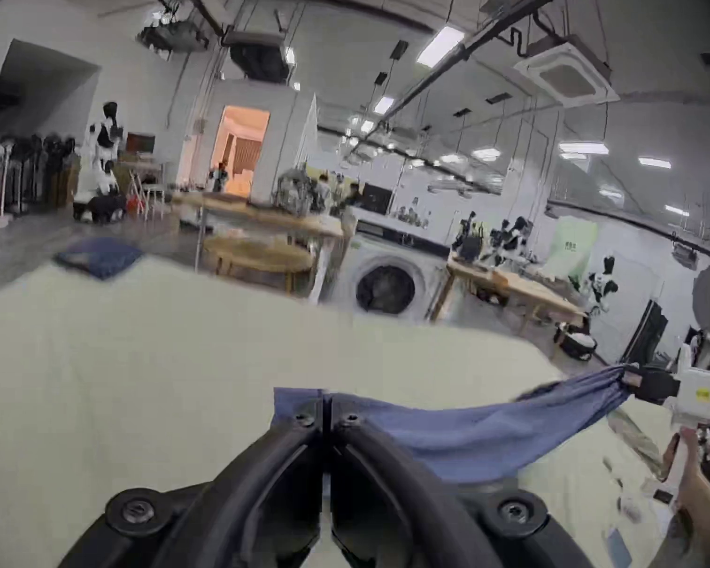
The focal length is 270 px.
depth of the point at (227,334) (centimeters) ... 57.6
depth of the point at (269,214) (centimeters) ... 136.4
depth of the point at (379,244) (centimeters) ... 141.1
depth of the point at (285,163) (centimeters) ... 557.2
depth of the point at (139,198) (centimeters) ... 306.0
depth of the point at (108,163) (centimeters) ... 212.4
